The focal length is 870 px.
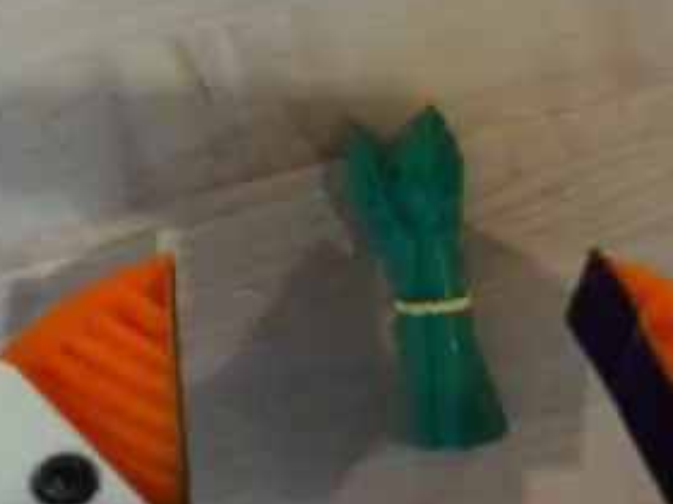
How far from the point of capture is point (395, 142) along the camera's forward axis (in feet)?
0.690

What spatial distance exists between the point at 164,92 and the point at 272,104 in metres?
0.026

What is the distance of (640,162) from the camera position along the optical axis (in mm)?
247

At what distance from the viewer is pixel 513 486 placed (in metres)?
0.269

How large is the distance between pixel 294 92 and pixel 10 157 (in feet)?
0.220

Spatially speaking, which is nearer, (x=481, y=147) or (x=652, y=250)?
(x=481, y=147)

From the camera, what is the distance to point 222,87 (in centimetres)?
20.1

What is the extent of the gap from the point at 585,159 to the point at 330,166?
6.8cm

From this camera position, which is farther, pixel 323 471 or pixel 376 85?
pixel 323 471

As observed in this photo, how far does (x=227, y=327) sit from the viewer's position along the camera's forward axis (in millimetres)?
221

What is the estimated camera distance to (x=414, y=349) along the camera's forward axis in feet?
0.696

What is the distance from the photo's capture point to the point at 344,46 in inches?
8.19

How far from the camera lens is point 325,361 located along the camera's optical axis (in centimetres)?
23.3

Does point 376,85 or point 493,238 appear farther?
point 493,238

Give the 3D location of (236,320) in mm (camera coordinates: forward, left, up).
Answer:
(221, 25, -17)

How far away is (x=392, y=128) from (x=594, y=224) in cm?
6.5

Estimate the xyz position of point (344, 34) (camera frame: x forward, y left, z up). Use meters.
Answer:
(0.207, -0.001, 0.050)

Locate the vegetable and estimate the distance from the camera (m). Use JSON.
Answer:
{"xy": [429, 289], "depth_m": 0.209}
